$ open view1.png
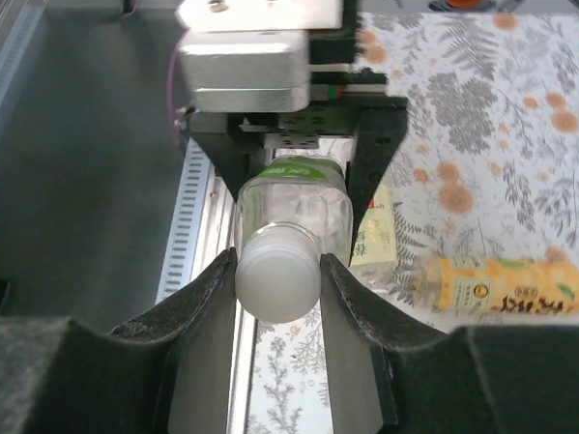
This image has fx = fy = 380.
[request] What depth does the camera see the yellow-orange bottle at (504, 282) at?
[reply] 0.415 m.
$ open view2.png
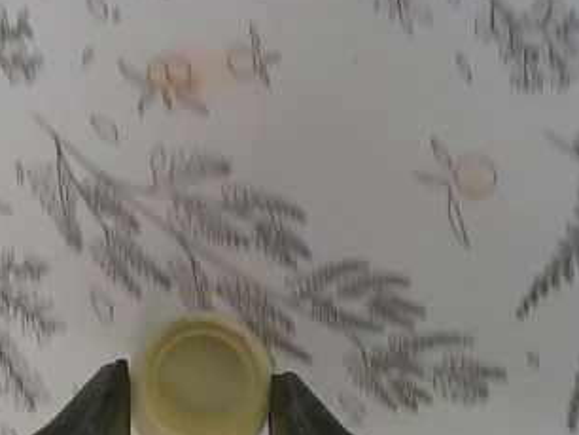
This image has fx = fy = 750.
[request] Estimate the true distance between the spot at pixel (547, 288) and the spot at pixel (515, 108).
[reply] 0.038 m.
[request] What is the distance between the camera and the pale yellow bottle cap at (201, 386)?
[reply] 0.151 m.
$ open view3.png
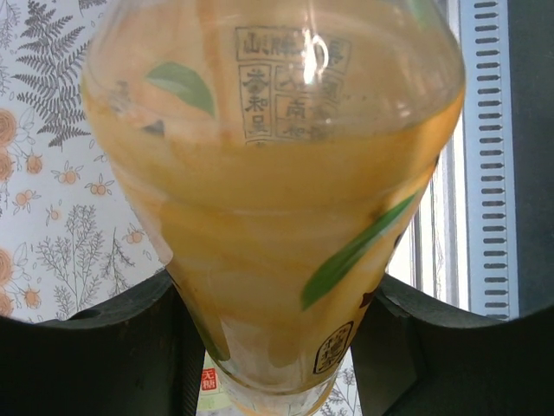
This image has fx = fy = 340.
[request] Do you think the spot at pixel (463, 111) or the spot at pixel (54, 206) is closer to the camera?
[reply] The spot at pixel (463, 111).
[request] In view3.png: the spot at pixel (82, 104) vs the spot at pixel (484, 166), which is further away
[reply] The spot at pixel (82, 104).
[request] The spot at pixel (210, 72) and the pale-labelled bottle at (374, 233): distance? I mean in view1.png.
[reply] 0.356 m.
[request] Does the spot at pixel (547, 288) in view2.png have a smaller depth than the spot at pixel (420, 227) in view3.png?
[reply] Yes.
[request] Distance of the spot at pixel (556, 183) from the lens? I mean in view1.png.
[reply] 0.527 m.
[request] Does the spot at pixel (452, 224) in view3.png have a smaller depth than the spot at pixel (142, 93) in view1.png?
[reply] Yes.
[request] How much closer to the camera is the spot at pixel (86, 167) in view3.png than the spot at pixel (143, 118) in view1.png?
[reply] 0.256 m.
